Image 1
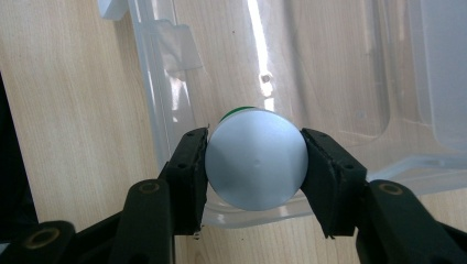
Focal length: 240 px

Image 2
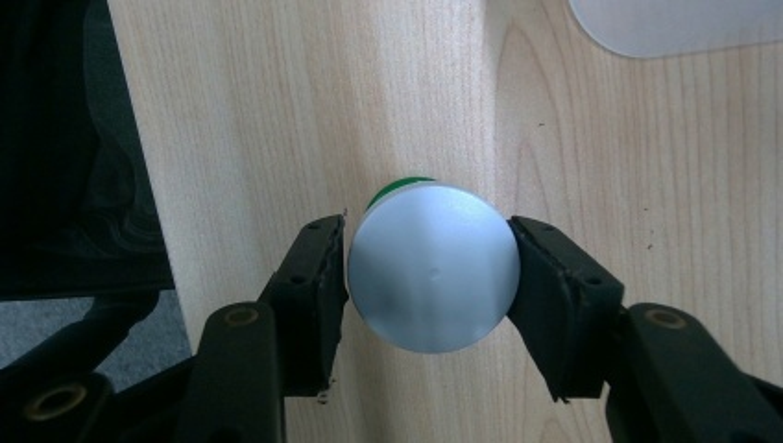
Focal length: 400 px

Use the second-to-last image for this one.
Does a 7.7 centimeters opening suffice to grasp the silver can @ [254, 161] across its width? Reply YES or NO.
YES
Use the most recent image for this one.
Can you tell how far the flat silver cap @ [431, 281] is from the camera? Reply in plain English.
8.8 centimeters from the camera.
